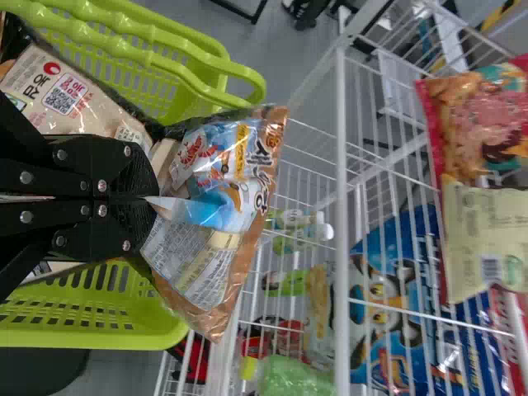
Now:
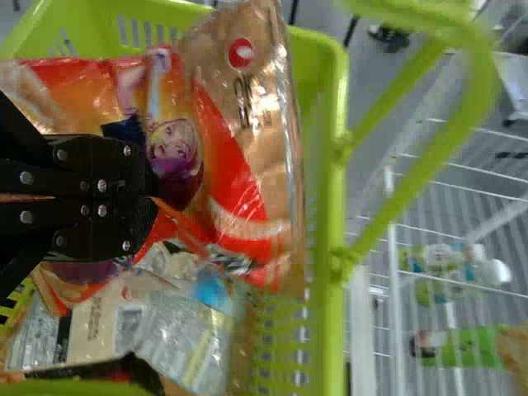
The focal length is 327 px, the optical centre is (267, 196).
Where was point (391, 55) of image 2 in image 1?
[299, 34]
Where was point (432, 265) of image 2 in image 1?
[288, 225]
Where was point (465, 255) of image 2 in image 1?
[309, 218]
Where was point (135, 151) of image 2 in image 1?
on the gripper
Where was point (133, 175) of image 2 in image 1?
on the gripper
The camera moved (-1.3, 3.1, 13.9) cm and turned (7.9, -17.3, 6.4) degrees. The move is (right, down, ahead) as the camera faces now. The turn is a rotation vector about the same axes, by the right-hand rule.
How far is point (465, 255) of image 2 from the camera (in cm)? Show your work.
Match in image 1: (309, 218)
Lens distortion: small
With the camera's turn undone = (309, 218) rotated by (-7.9, 17.3, -6.4) degrees = (424, 257)
Shift in x = 424 − 465 = -41 px
Pixels from centre = 424 − 267 = 157 px
Depth = (focal length × move right − pixels from centre × move ahead) / shift = (327 × (-1.3) − 157 × 13.9) / (-41) = (-425.1 − 2182.3) / (-41) = -2607.4 / (-41) = 63.6 cm
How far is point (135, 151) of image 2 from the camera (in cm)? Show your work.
Match in image 1: it moves with the camera, so can't triangulate
Estimated depth ≈ 14.5 cm
